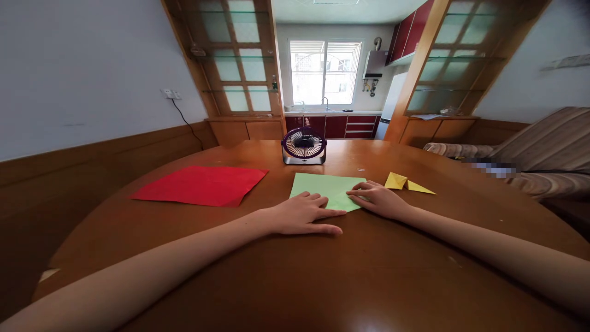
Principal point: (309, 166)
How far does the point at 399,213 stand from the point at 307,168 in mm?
324

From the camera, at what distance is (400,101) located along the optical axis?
1.762 metres

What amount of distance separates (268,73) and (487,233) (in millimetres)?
2117

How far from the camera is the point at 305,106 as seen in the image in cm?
319.1

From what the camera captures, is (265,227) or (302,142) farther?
(302,142)

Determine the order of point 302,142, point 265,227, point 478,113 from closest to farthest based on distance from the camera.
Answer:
point 265,227 < point 302,142 < point 478,113

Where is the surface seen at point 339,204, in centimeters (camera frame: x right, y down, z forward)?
(7.0, 11.6, 33.8)

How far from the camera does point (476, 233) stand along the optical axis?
0.717ft

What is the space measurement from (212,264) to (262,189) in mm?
221

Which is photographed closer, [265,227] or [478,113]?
[265,227]

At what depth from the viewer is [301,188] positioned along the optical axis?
0.381m

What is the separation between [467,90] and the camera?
1.771 meters

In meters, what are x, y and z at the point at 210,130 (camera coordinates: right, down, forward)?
(-1.117, -0.551, 1.671)

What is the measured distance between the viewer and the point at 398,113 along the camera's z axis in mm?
1814

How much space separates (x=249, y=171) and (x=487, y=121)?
241.6 centimetres

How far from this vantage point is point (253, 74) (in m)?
1.594

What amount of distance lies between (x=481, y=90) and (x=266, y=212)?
9.398ft

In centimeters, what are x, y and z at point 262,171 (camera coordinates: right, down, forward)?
(-15.3, 2.1, 49.2)

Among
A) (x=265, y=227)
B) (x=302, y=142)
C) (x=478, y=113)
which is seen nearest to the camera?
(x=265, y=227)

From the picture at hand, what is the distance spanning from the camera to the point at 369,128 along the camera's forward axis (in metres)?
3.413

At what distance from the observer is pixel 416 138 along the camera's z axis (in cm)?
175.0

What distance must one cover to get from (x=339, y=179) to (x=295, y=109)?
3.222 meters
